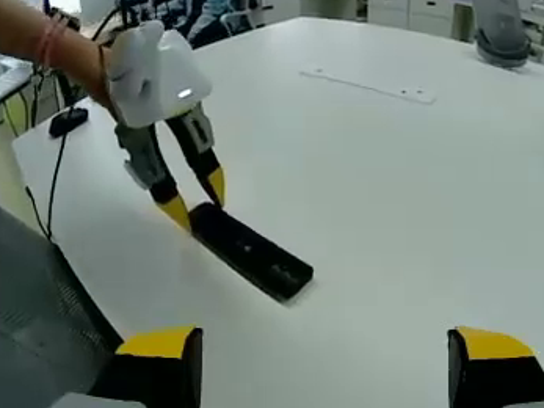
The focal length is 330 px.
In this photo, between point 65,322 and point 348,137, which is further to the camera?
point 348,137

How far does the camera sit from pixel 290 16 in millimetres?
2899

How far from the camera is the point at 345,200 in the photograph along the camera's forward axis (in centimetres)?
35.9

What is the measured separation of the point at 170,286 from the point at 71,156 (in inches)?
15.25

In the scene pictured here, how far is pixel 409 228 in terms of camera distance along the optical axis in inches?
12.39

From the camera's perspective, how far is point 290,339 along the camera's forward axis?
24.5cm

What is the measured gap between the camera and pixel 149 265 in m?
0.319

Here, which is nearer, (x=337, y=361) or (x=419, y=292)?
(x=337, y=361)

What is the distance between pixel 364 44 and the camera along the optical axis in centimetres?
84.0

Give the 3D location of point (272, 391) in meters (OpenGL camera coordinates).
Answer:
(-0.005, -0.136, -0.214)

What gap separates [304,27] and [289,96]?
0.659 m

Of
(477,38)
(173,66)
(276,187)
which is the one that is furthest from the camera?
(477,38)

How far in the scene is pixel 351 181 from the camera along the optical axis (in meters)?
0.382

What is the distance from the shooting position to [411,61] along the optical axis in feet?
2.307

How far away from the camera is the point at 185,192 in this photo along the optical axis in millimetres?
403

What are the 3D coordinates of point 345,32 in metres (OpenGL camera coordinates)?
(0.229, 0.568, -0.968)

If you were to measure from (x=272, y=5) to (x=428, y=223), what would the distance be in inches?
130.65

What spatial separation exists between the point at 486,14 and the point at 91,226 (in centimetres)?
162.0

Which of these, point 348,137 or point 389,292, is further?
point 348,137

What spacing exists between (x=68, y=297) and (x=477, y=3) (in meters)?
1.674

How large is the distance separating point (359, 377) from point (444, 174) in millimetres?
274

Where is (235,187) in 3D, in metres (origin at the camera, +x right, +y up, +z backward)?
(-0.044, 0.019, -0.397)

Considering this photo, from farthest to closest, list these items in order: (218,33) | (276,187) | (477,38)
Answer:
1. (218,33)
2. (477,38)
3. (276,187)
